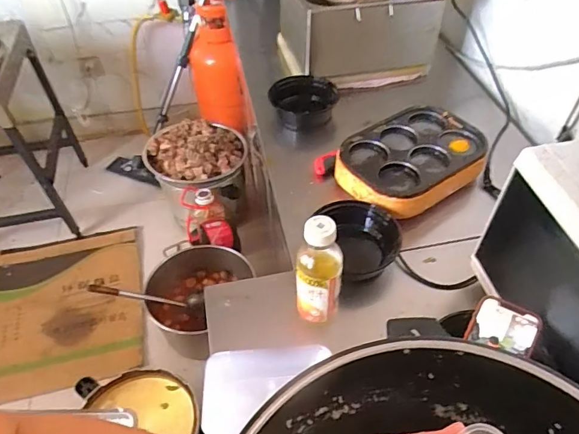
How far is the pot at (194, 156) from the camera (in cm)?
173.4
